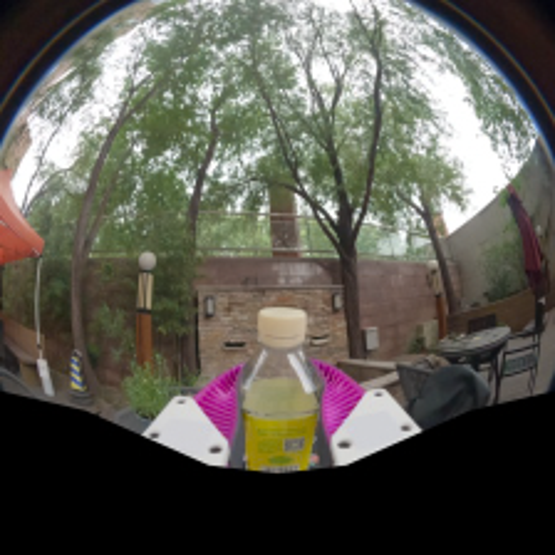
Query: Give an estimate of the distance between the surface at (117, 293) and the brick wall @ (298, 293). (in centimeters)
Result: Estimated: 288.9 cm.
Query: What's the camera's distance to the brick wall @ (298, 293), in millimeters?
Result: The camera is 3712 mm from the brick wall @ (298, 293).
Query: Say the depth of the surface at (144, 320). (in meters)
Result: It's 2.214 m away.
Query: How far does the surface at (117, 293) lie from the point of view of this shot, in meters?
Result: Roughly 2.341 m.
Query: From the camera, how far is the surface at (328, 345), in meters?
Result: Estimated at 3.562 m.
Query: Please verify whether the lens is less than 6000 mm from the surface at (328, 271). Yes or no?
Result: Yes
